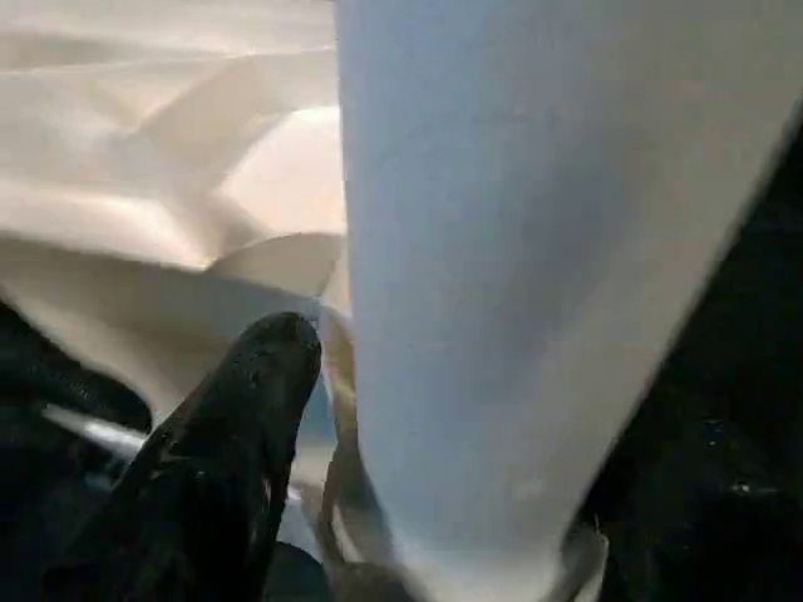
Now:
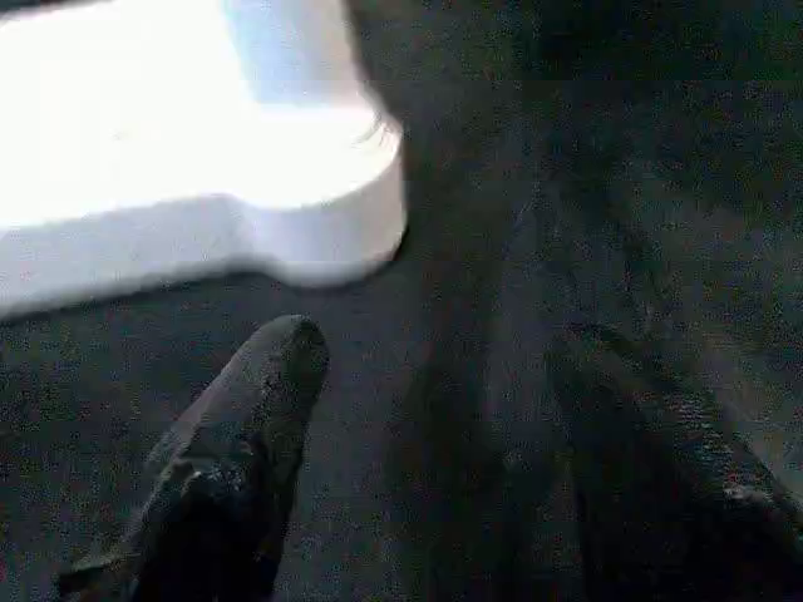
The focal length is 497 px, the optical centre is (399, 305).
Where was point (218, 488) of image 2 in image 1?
on the gripper
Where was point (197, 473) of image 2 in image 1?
on the gripper
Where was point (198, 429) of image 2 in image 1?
on the gripper
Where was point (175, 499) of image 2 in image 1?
on the gripper
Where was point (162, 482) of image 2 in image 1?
on the gripper
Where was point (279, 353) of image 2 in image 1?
on the gripper
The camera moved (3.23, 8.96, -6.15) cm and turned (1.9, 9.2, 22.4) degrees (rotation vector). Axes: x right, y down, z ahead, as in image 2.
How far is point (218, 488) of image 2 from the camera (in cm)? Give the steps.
Same point in image 1: it moves with the camera, so can't triangulate
Depth by eye ≈ 6.4 cm
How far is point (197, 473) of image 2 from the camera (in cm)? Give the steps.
Same point in image 1: it moves with the camera, so can't triangulate
Depth by eye ≈ 6.4 cm
